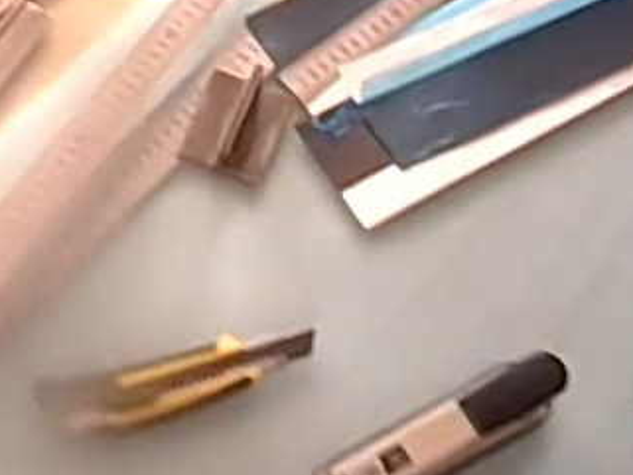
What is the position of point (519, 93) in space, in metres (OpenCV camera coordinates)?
(0.131, -0.096, 0.780)

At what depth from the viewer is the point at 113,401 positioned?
0.615 m

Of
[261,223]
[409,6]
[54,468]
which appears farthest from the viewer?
[409,6]

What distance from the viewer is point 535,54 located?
0.795 m

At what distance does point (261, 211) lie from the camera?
0.720 meters

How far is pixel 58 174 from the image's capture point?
66.6 centimetres

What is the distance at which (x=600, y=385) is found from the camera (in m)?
0.714

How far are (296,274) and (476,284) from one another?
11.1 centimetres

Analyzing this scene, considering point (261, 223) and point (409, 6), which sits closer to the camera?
point (261, 223)

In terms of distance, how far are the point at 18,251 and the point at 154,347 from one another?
104 mm

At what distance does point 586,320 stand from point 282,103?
23.1 centimetres

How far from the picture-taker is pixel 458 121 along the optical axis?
0.763m

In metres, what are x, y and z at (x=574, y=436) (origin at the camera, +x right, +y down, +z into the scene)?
(0.148, 0.117, 0.702)

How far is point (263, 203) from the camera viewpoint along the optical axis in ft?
2.368

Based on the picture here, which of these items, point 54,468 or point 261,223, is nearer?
point 54,468

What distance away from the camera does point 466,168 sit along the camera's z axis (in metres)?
0.756

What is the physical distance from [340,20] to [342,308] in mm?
205

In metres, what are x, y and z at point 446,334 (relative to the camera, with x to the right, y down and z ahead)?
(0.076, 0.058, 0.710)

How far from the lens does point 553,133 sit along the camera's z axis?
2.571 ft

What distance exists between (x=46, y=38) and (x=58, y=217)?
0.148m

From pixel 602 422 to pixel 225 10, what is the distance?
0.343m

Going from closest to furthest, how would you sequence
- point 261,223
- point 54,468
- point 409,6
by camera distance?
point 54,468
point 261,223
point 409,6
